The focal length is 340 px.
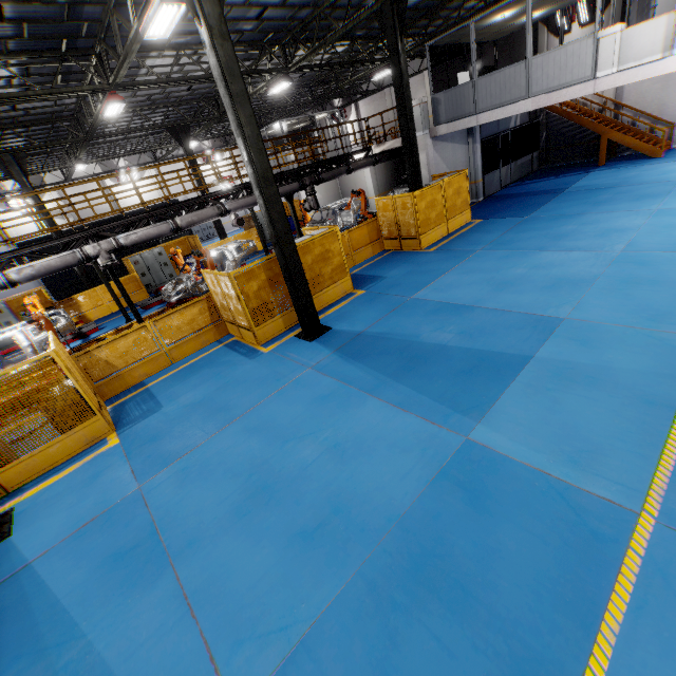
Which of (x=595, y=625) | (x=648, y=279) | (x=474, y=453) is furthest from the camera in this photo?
(x=648, y=279)

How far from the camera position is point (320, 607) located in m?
3.65

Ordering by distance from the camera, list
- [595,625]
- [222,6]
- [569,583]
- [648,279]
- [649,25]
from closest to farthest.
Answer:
[595,625]
[569,583]
[222,6]
[648,279]
[649,25]

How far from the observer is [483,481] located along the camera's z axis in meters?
4.44

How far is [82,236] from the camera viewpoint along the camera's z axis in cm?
1101

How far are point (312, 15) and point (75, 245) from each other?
40.7ft

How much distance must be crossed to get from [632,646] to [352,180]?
1039 inches

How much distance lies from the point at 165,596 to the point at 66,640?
1.19 m

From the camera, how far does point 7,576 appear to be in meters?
5.05

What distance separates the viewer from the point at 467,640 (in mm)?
3119

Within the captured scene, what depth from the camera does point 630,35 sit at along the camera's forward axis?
10.0 meters

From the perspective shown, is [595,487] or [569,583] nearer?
[569,583]

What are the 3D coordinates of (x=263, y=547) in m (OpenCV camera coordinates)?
(-0.97, 2.74, 4.41)

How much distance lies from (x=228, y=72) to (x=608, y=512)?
936cm

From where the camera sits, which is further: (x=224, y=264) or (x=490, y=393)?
(x=224, y=264)

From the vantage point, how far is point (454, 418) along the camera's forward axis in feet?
18.0

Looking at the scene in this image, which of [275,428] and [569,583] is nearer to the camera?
[569,583]

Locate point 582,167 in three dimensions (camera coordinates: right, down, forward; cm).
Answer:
(1436, -1001, 1984)

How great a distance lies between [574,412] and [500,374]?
1333 millimetres

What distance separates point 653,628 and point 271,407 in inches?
233

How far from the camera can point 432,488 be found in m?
4.53

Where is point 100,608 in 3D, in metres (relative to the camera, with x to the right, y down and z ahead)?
(-2.99, 3.41, 4.26)

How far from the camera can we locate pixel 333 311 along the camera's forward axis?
1069 cm
